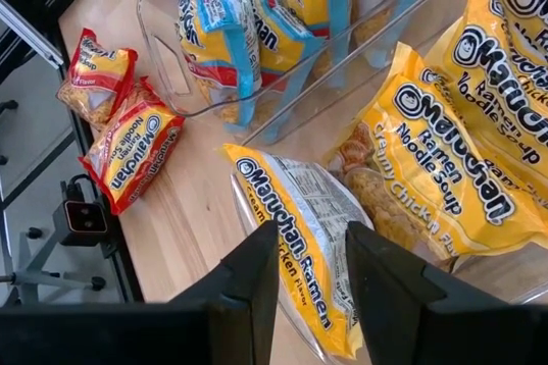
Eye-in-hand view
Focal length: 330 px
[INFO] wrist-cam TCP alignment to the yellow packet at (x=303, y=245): left: 0.000 meters and down: 0.041 meters
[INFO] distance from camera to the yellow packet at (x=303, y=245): 0.184 meters
